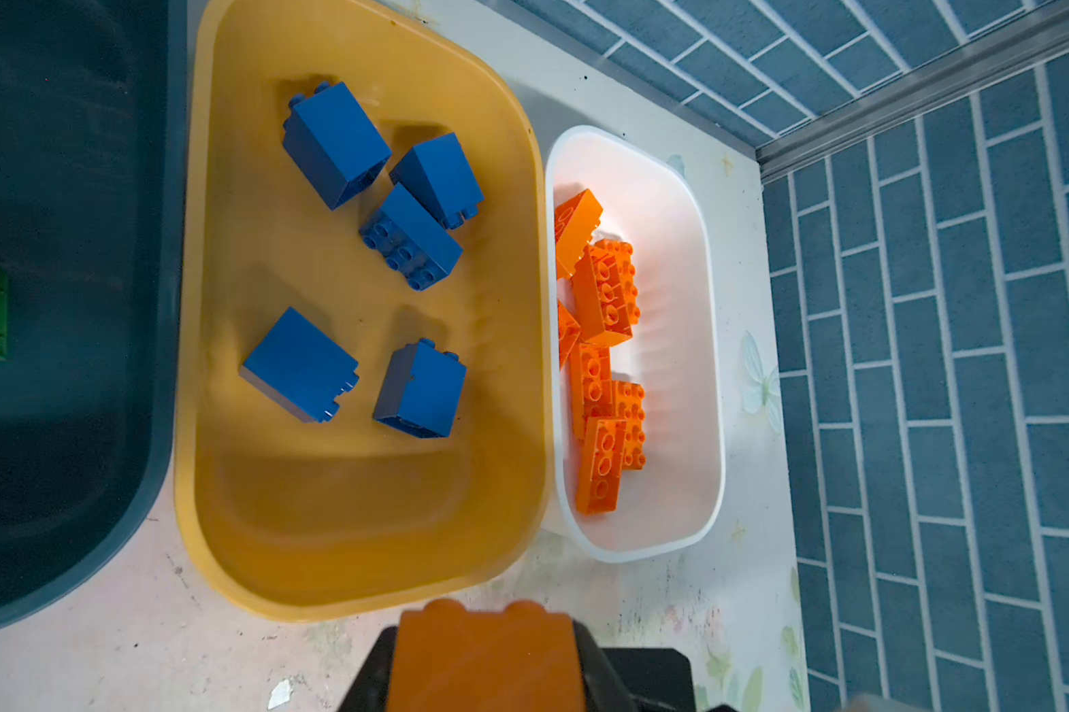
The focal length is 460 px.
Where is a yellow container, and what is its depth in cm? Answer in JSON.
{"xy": [336, 519], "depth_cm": 23.5}
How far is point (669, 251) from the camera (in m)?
0.35
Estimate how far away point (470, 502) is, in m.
0.26
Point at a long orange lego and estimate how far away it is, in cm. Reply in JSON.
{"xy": [603, 442], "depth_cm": 32.0}
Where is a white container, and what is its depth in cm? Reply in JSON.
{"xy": [671, 496], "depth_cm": 32.7}
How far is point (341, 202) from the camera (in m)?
0.25
